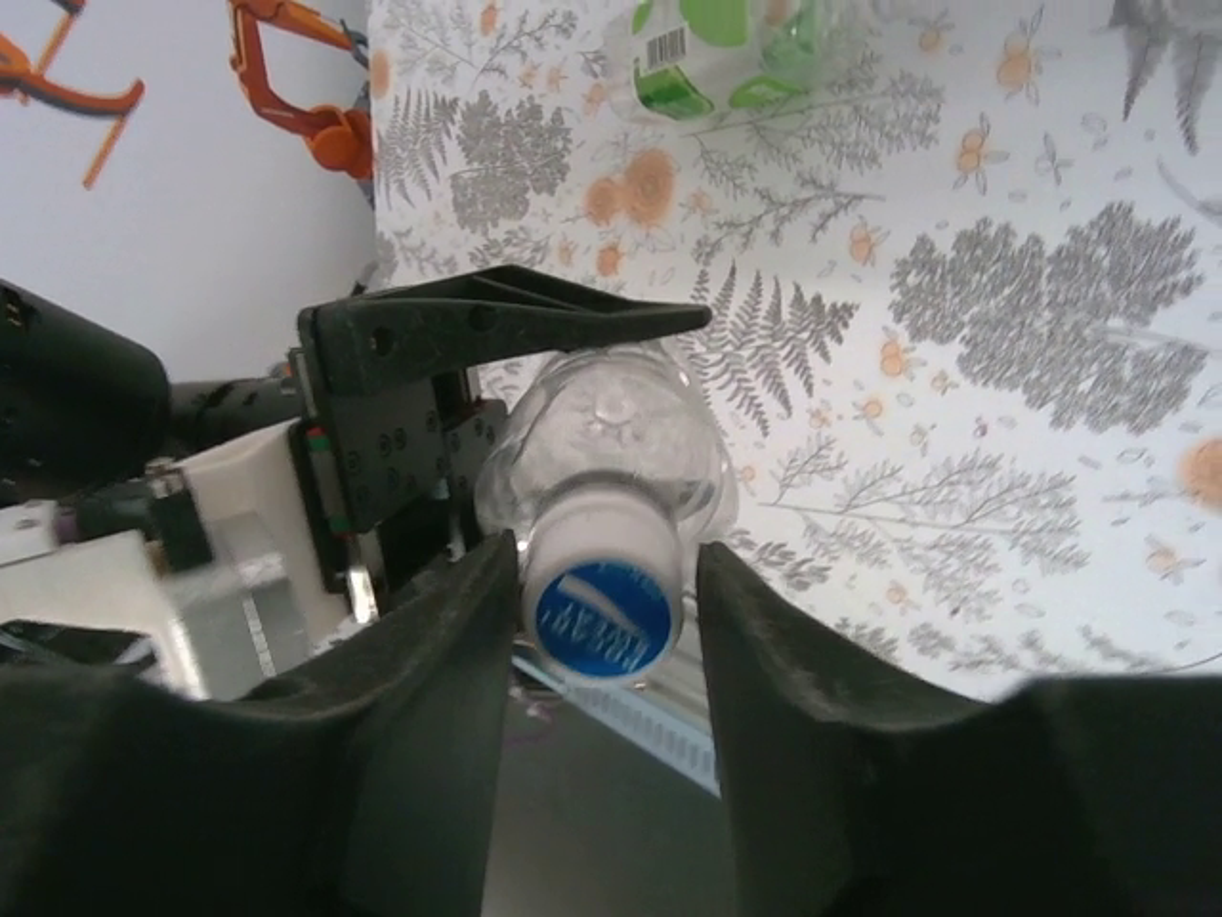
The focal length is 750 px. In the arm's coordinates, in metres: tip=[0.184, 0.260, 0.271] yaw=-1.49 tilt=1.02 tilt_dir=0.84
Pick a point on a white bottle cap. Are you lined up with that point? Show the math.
White bottle cap: at (604, 554)
Where the gripper would land if it went straight down: (1060, 422)
Error right in the picture ~ 0.015 m (measured in the arm's xy plane; from this camera angle, the point appears left of the landing spot)
Error up in the picture ~ 0.006 m (measured in the arm's xy plane; from this camera angle, the point appears below the landing spot)
Picture right, in the arm's axes = (cos(yaw), sin(yaw)) = (cos(-1.49), sin(-1.49)) = (0.081, -0.997)
Picture up, in the arm's axes = (-sin(yaw), cos(yaw)) = (0.997, 0.081)
Move = error right * picture right + error up * picture up = 0.015 * (0.081, -0.997) + 0.006 * (0.997, 0.081) = (0.007, -0.014) m
New position = tip + move = (0.184, 0.260) + (0.007, -0.014) = (0.191, 0.246) m
Length of the move = sqrt(0.007**2 + (-0.014)**2) = 0.016 m
Lined up (within 0.02 m)? 0.016 < 0.02, so yes
